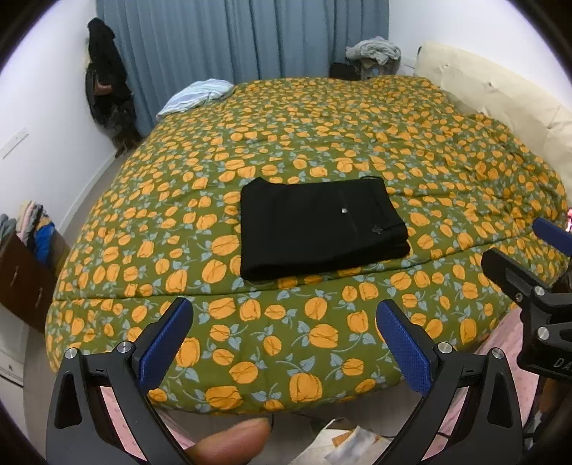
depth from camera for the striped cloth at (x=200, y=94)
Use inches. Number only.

43.5

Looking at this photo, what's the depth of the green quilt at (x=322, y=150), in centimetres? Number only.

63.4

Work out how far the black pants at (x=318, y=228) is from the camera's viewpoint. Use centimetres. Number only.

39.1

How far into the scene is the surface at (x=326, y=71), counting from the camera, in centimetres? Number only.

181.2

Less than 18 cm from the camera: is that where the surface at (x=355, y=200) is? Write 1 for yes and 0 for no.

0

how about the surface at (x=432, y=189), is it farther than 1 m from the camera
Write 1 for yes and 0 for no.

0

